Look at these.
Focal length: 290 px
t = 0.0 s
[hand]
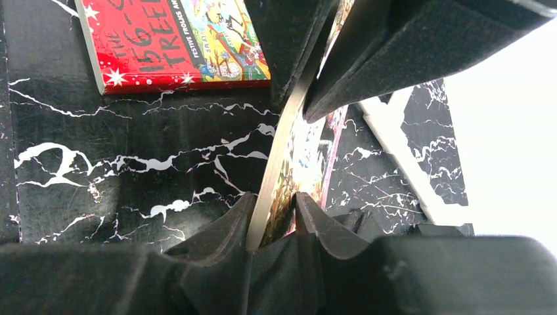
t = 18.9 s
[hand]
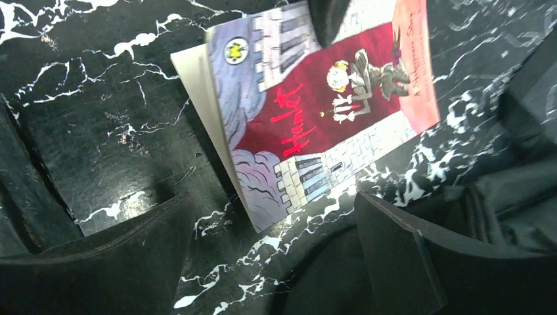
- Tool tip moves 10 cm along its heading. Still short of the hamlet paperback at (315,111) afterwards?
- no
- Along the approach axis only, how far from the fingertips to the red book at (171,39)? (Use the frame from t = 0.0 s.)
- 12.2 cm
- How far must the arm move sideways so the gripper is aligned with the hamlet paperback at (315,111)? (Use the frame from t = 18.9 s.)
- 2.8 cm to the right
